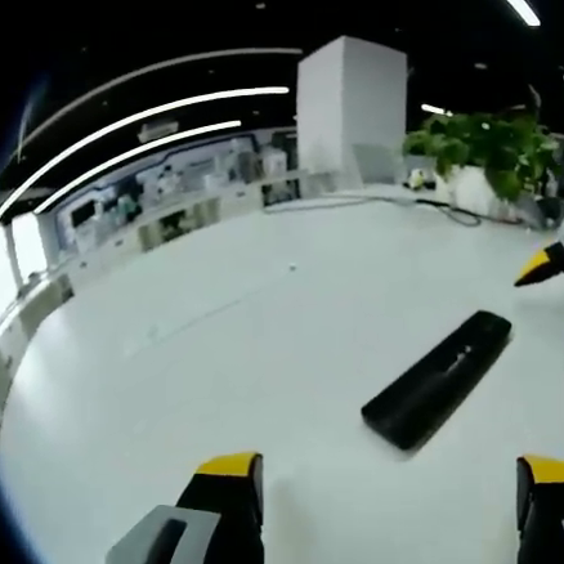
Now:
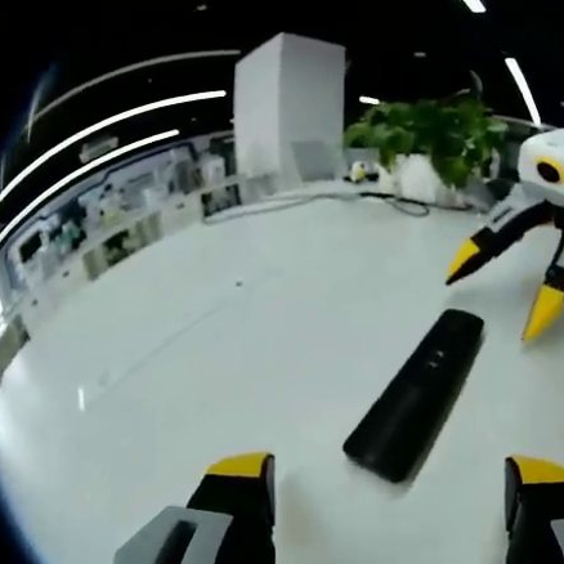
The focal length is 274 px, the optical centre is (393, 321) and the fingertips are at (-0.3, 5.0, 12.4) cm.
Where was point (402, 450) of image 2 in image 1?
[415, 421]
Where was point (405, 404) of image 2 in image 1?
[425, 384]
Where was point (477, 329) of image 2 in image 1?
[504, 330]
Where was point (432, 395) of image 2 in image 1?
[451, 381]
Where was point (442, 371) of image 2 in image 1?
[465, 362]
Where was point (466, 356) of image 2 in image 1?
[491, 353]
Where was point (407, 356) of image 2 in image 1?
[434, 345]
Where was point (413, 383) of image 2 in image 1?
[437, 368]
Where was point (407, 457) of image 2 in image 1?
[418, 429]
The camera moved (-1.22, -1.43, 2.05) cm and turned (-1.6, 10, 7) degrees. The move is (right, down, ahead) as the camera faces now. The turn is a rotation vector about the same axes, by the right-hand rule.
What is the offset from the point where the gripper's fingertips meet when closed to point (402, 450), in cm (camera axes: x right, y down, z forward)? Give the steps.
Match in image 1: (415, 421)
Lens distortion: too large to triangulate
Depth by eye: about 13.4 cm
Right of the camera: about 0.5 cm
Down from the camera: about 6.8 cm
From the fingertips = (right, down, depth) - fingertips = (0.5, 6.8, 13.4) - (-0.3, 5.0, 12.4) = (0.8, 1.8, 1.0) cm
Between the fingers? maybe
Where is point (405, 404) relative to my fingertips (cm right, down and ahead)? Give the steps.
Match in image 1: (425, 384)
Lens distortion: small
Without the rotation = (425, 384) rotated by (1.6, -10, -7) degrees = (384, 374)
Disparity in y = 374 - 404 = -30 px
Pixels from centre = 374 - 321 = 53 px
Depth = (focal length * move down - pixels from centre * move ahead) / disparity = (274 * (-1.43) - 53 * 2.05) / (-30) = (-391.82 - 108.65) / (-30) = -500.47 / (-30) = 16.7 cm
Right of the camera = (x - centre x) * depth / focal length = (405 - 393) * 16.7 / 274 = 0.7 cm
Down from the camera = (y - centre y) * depth / focal length = (404 - 321) * 16.7 / 274 = 5.1 cm
From the fingertips = (right, down, depth) - fingertips = (0.7, 5.1, 16.7) - (-0.3, 5.0, 12.4) = (1.0, 0.1, 4.3) cm
Between the fingers? no
